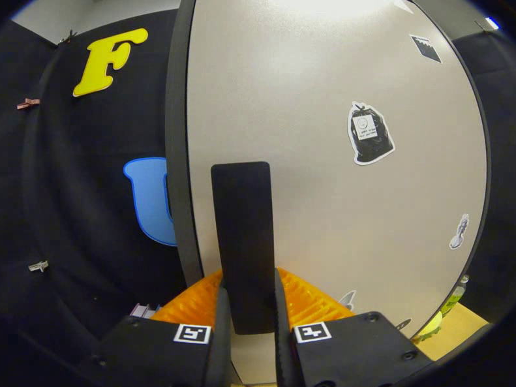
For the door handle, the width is 2.7 cm.
